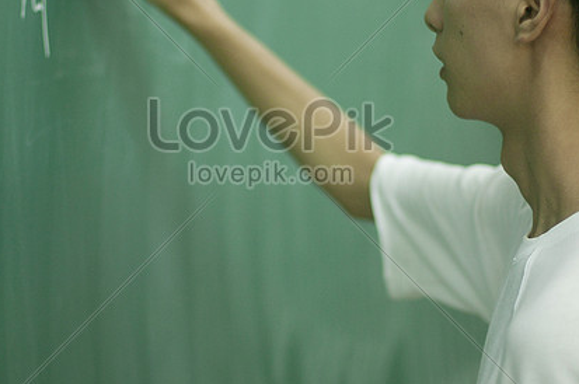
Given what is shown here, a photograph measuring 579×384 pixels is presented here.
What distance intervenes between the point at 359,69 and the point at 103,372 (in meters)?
0.77

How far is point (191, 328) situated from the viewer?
126 centimetres

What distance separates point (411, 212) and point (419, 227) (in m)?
0.02

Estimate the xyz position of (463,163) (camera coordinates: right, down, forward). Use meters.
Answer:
(0.38, -0.06, 2.05)

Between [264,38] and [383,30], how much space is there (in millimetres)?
394

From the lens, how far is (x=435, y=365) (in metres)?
1.90

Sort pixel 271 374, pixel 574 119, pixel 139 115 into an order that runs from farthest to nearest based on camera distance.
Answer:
pixel 271 374, pixel 139 115, pixel 574 119

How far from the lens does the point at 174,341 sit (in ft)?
4.05

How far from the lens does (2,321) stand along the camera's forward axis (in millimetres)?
1010

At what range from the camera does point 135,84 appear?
1163 millimetres

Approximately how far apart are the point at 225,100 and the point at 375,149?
0.74 ft

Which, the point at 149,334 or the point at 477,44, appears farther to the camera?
the point at 149,334

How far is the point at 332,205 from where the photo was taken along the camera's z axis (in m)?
1.57

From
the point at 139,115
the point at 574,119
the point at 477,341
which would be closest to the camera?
the point at 574,119

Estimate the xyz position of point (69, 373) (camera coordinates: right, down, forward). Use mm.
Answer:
(-255, 210, 1084)

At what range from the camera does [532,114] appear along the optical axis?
3.22ft

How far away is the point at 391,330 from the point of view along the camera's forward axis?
174 cm

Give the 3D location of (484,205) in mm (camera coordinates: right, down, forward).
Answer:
(248, 16, 1192)

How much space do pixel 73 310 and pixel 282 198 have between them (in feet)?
1.51

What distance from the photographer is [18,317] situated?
1028mm

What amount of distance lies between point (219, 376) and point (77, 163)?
40 centimetres

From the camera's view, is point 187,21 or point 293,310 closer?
point 187,21

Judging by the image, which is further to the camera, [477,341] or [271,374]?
[477,341]
